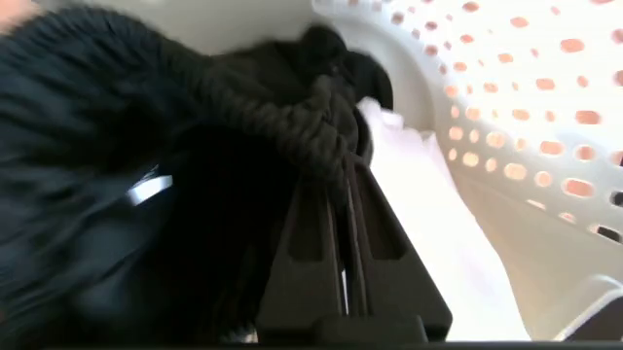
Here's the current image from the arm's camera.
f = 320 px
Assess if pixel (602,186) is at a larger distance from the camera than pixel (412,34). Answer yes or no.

No.

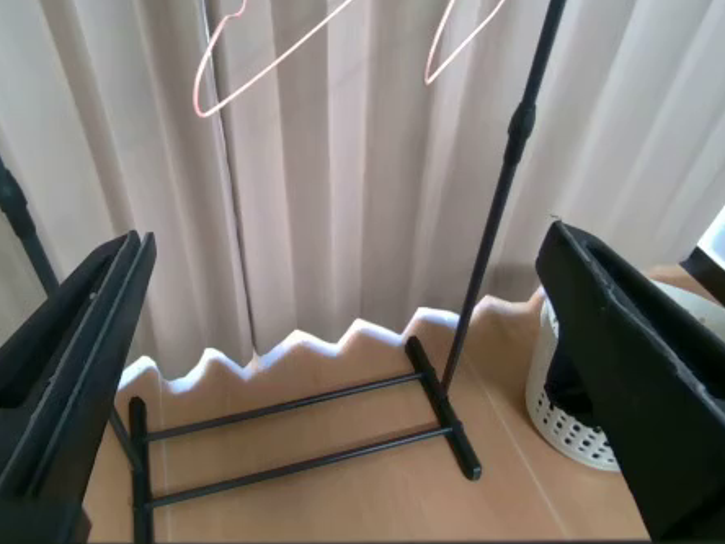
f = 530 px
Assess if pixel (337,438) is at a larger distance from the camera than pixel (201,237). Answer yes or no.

Yes.

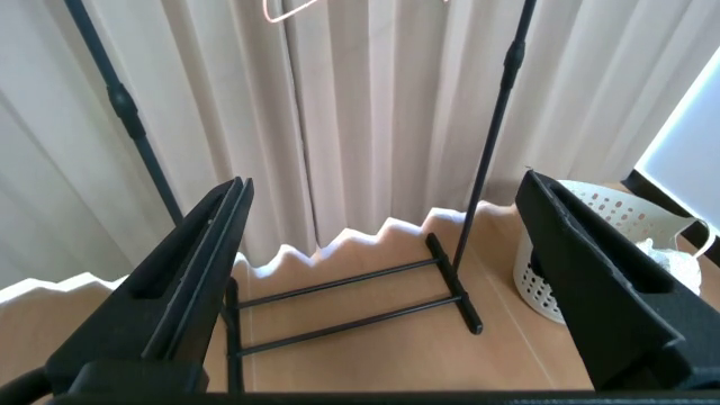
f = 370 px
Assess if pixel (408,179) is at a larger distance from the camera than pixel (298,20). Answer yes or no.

Yes.

